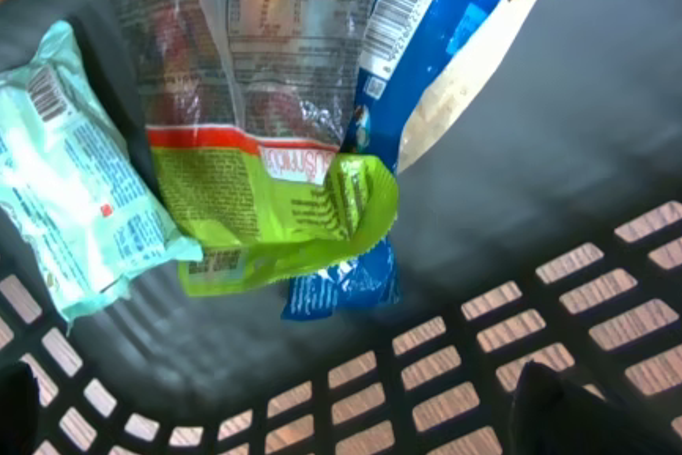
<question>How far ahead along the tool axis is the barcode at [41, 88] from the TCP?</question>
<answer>0.160 m.</answer>
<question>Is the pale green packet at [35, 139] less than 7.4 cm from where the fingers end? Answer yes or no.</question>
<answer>No.</answer>
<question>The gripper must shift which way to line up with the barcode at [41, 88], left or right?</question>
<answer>Left.</answer>
